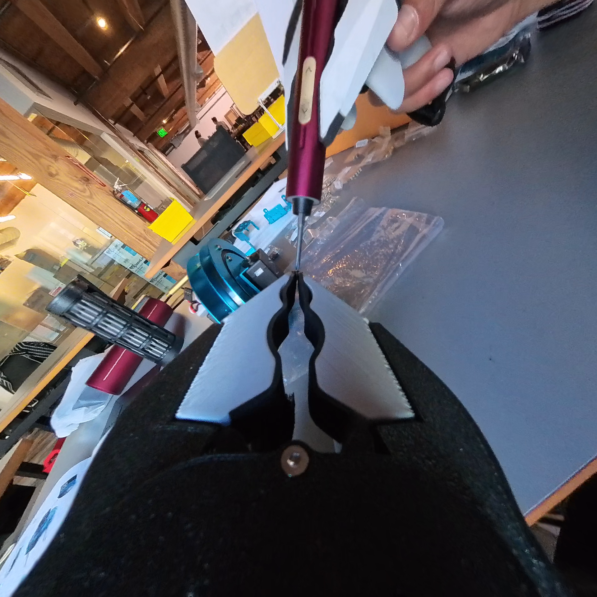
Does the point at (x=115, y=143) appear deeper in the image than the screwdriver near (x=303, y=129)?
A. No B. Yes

B.

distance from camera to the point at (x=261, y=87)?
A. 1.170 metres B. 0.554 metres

A.

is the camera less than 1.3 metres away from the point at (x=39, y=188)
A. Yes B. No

B.

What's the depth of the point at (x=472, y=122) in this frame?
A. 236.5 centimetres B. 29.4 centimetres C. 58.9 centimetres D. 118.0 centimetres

B.

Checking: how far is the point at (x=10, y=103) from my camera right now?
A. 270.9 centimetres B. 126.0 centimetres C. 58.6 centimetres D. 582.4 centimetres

A.

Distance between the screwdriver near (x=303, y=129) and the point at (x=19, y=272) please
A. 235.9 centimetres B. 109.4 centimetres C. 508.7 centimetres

C.

